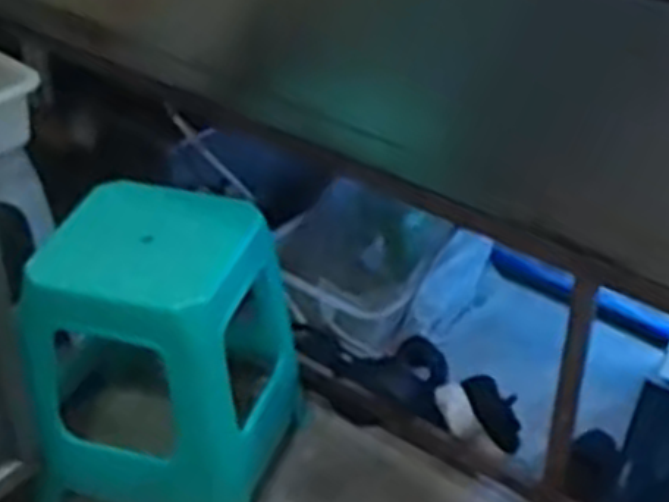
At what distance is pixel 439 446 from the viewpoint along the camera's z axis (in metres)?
1.725

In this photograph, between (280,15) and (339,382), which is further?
(280,15)

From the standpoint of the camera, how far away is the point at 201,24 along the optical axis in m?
2.049

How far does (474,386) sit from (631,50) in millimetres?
658

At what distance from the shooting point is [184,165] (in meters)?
2.034

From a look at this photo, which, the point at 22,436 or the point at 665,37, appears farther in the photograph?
the point at 665,37

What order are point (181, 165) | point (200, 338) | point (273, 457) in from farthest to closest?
point (181, 165)
point (273, 457)
point (200, 338)

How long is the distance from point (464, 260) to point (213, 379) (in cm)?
68.0

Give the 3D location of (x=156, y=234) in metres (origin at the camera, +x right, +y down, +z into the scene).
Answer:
(-0.266, -0.025, 1.625)

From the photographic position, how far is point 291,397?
179.3 cm

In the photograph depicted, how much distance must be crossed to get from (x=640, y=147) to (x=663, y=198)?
14.2 centimetres

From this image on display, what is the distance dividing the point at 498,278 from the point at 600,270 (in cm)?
83.2

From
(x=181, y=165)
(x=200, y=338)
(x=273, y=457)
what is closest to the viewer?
(x=200, y=338)

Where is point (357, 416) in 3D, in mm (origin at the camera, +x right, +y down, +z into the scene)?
(37, 269, 1777)

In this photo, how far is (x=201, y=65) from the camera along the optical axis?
83.22 inches

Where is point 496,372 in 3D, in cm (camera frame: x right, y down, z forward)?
(28.0, 20.9, 188.9)

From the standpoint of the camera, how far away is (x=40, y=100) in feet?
6.878

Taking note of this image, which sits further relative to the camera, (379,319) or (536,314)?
(536,314)

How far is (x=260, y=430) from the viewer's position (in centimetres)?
168.4

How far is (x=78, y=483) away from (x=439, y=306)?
2.474 ft

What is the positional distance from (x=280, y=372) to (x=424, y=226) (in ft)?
1.665

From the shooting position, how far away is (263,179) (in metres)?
2.071

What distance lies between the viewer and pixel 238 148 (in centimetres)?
201.6
